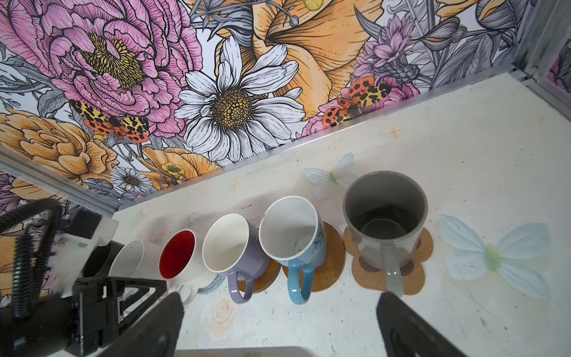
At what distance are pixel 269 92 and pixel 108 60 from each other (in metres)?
0.31

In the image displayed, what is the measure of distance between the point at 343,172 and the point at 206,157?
38.9 cm

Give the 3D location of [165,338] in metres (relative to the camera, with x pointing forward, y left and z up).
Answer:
(0.079, 0.045, -0.055)

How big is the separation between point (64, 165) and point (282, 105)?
67.4 centimetres

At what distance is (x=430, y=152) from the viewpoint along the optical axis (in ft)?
1.13

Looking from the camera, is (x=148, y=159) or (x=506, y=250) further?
(x=148, y=159)

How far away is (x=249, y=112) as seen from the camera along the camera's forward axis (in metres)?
0.47

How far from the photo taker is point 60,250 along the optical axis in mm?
226

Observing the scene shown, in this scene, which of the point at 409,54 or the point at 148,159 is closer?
the point at 409,54

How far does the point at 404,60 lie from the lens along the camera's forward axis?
0.39m

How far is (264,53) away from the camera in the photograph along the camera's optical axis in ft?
1.22

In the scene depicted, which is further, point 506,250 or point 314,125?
point 314,125

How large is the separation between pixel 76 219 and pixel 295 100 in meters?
0.41

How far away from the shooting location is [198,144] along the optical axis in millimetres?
542

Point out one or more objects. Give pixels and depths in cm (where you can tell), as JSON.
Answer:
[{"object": "grey-blue mat", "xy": [213, 286], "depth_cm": 38.8}, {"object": "grey mug", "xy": [384, 216]}]

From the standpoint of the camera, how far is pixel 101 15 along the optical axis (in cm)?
33.0

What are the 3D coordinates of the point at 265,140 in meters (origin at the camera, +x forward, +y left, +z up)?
(0.535, 0.039, 0.120)

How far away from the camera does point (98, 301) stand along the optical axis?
218mm
